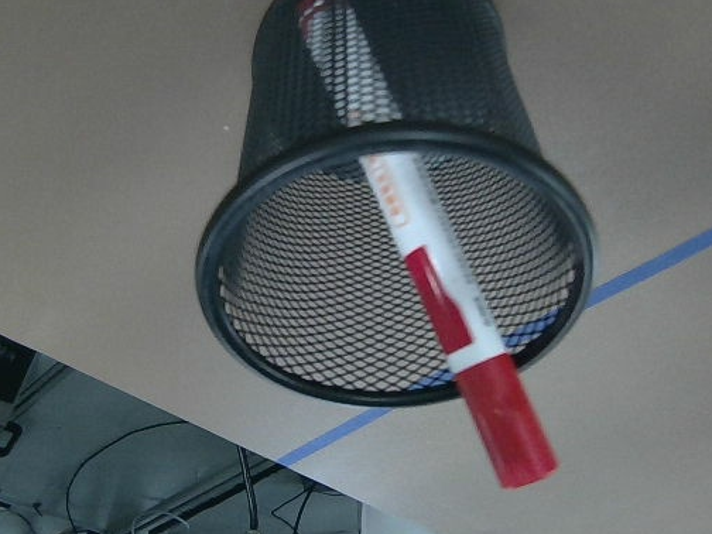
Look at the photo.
the depth at point (479,376) in inches?
5.5 in
Work out how far point (84,50) is from the camera's viewpoint. (in inches)
8.8 in
In terms of distance to the camera, which is greater: point (514,252) or point (605,99)?
point (605,99)
Which is closer to where the photo was taken from, point (190,380) or point (240,86)?
point (240,86)
How far into the scene is point (264,276), counting from the camera in inches?
7.8 in
What is the distance between point (190,380) and point (479,376), measured point to point in inches?
9.9 in
